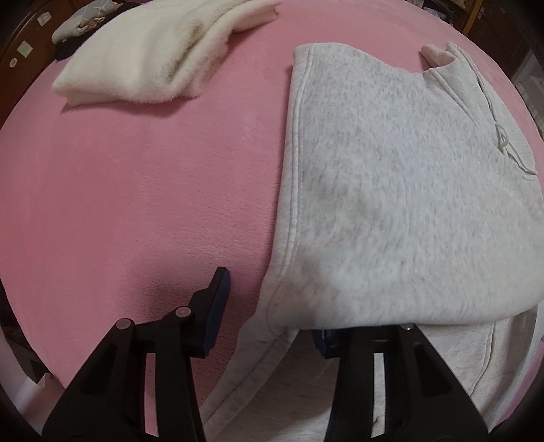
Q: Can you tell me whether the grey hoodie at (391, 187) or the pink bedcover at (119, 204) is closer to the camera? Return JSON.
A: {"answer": "grey hoodie"}
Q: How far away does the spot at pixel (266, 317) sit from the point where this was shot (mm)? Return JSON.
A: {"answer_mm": 86}
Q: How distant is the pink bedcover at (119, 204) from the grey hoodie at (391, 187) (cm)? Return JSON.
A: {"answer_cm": 18.0}
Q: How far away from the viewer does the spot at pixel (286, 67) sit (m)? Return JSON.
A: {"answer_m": 0.157}
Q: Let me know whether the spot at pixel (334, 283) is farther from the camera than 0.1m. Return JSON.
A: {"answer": false}
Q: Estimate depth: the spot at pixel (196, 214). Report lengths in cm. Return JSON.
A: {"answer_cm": 12.2}
